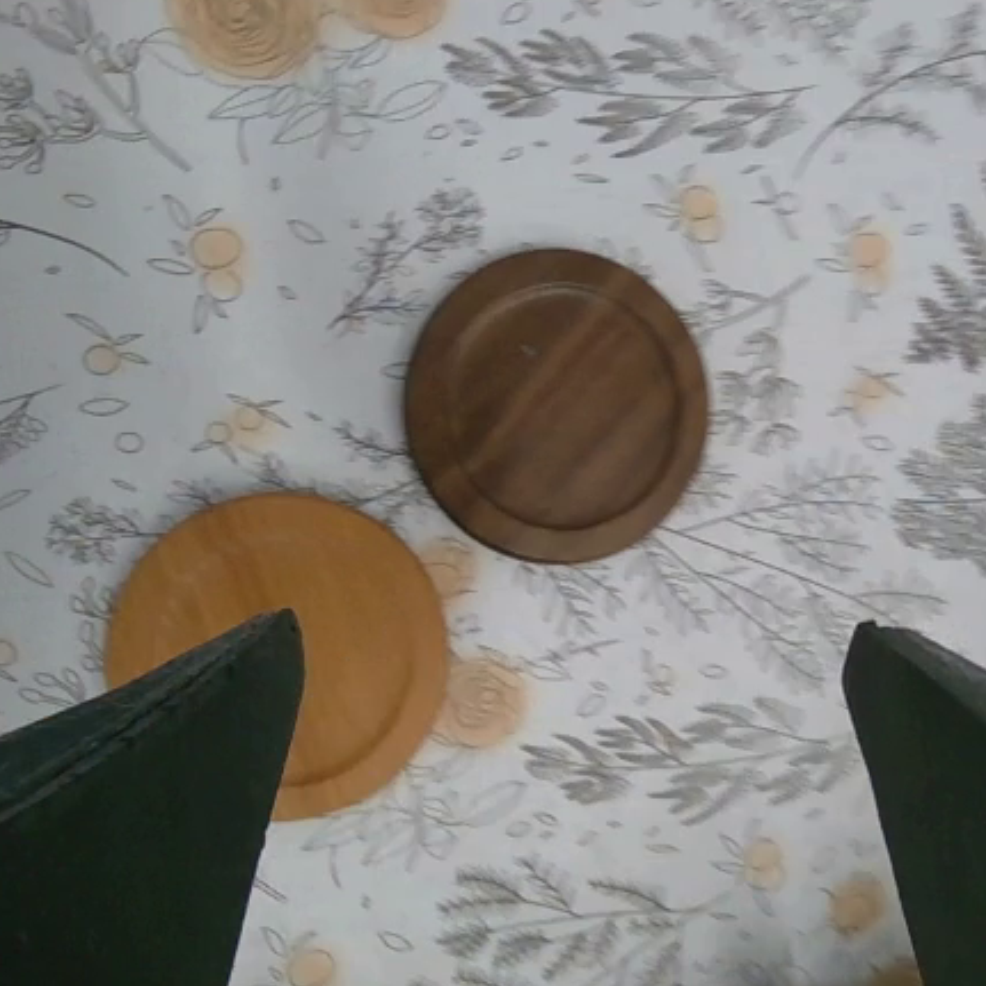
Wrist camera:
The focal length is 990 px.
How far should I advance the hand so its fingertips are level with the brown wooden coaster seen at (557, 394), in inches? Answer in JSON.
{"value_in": 5.1}

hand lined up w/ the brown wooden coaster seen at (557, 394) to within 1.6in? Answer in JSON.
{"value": false}

